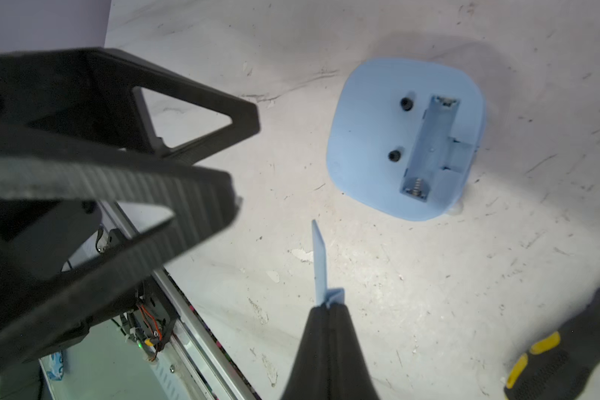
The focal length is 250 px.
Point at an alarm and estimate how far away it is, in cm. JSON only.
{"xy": [376, 142], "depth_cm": 16.2}
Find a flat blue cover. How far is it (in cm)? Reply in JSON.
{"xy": [320, 264], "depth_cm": 10.0}
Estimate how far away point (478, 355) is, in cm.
17.2
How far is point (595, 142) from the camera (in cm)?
14.0
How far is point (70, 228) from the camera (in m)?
0.10
